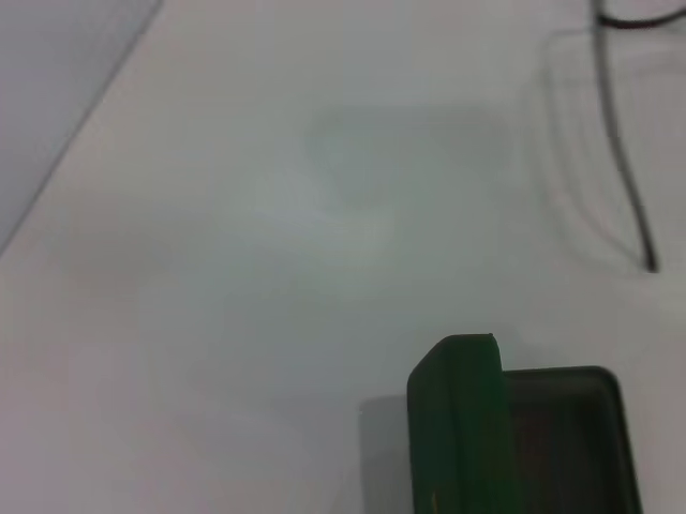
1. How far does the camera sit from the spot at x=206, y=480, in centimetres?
It's about 28.7 centimetres away.
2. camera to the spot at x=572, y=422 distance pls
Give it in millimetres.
Looks like 267 millimetres.
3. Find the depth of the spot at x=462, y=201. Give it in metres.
Roughly 0.320 metres from the viewpoint.
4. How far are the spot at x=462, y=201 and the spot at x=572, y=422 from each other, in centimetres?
Around 11.3 centimetres.
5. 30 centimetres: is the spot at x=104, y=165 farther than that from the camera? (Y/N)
Y
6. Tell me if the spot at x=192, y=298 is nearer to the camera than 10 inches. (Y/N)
N
